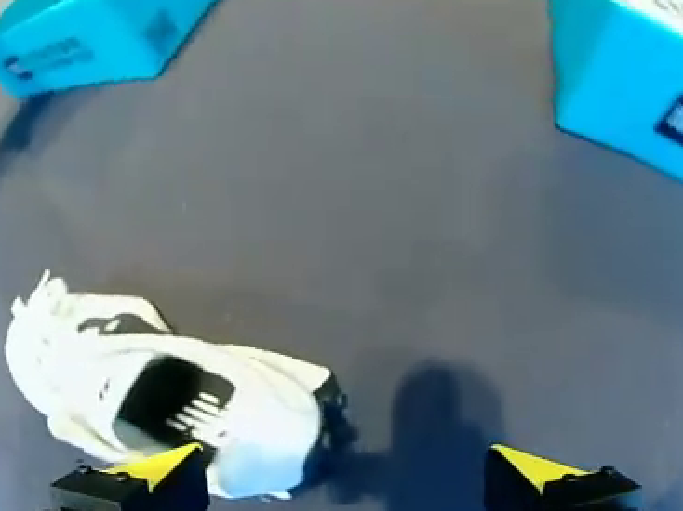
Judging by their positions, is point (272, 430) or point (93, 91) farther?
point (93, 91)

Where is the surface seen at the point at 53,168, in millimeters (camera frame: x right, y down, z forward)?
(-342, -118, 368)

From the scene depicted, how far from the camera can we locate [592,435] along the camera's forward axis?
0.685ft

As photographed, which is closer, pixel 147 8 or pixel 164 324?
pixel 164 324

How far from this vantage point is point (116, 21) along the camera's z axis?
295 mm

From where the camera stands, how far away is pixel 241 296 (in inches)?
10.93

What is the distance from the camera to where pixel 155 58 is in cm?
36.3

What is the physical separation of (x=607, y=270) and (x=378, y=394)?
0.195 metres

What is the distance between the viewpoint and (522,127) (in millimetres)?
295

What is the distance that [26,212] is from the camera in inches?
13.97

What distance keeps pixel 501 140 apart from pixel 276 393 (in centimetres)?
25.7

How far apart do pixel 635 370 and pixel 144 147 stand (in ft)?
1.538

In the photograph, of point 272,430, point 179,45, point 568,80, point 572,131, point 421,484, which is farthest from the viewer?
point 179,45

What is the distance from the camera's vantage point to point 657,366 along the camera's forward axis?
0.215 m

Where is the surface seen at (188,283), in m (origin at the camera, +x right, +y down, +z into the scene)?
(-0.118, 0.019, 0.288)

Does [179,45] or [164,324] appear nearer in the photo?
[164,324]

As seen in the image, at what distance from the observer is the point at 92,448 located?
0.156 m

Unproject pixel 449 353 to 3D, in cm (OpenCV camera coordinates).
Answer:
(7.1, 6.4, 24.4)

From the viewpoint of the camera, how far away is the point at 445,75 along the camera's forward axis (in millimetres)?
322

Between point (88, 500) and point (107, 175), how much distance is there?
366 mm

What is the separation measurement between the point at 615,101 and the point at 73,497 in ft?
1.192

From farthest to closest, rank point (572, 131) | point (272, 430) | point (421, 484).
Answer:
point (572, 131) → point (421, 484) → point (272, 430)

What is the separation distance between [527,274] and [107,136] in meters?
0.429
